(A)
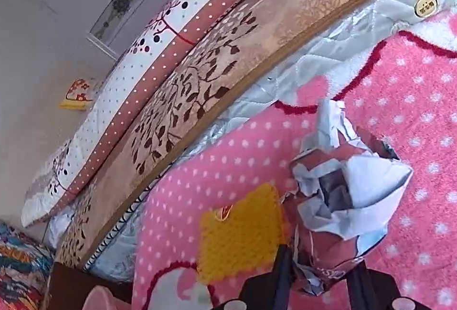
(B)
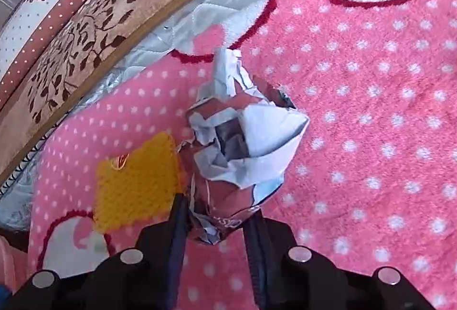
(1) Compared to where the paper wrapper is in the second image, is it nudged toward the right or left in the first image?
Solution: right
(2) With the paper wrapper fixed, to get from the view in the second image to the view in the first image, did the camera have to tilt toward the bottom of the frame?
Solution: no
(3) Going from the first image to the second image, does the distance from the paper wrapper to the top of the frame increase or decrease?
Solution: decrease
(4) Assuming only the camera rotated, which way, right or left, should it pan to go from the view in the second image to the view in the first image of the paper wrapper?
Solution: left
